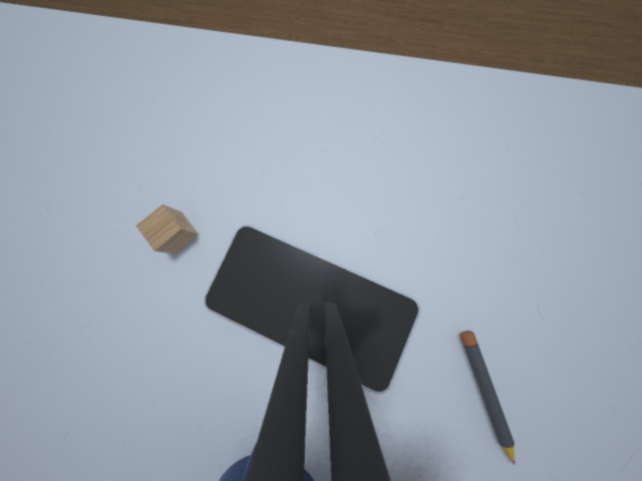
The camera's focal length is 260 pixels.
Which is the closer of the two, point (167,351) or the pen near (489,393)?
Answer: pen near (489,393)
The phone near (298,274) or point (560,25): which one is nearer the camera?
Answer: phone near (298,274)
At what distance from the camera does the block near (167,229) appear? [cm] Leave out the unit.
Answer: 18
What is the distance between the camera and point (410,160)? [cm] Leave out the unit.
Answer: 20
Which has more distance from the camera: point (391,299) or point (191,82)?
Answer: point (191,82)
